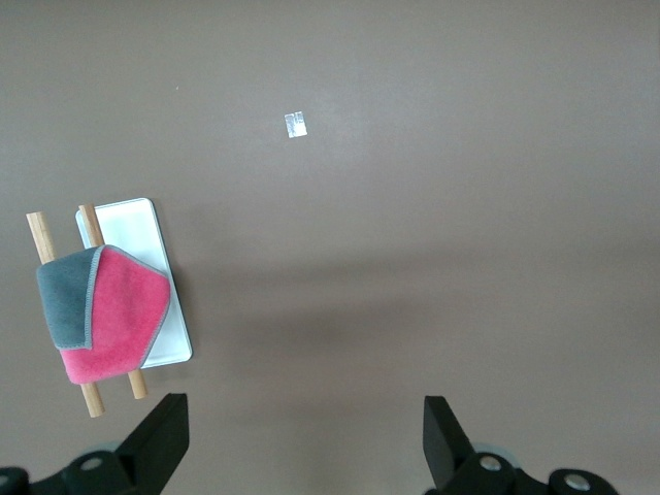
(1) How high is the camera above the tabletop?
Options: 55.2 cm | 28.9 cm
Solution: 55.2 cm
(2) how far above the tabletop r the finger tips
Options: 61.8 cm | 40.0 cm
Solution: 40.0 cm
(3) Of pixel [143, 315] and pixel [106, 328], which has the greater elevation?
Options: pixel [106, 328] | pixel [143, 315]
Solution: pixel [106, 328]
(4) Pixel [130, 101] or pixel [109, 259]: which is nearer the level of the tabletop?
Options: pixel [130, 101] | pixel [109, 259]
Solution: pixel [130, 101]
